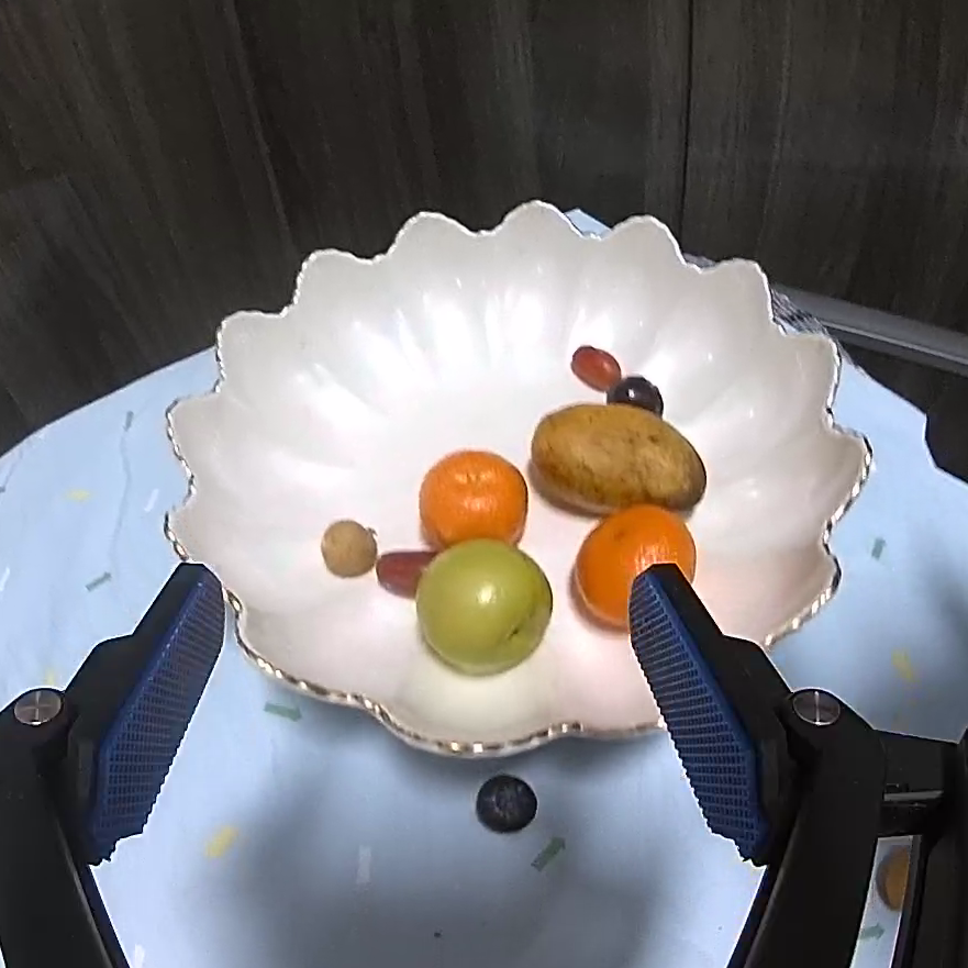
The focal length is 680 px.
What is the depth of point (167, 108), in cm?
48.7
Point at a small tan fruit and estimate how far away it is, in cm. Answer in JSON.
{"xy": [349, 548], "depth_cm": 27.0}
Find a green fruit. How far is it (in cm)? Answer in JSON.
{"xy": [485, 607], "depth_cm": 21.8}
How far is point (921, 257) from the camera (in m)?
0.387
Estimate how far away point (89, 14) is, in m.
0.391
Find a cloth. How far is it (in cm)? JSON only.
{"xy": [325, 914], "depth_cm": 18.2}
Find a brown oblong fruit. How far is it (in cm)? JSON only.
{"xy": [619, 458], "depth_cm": 26.6}
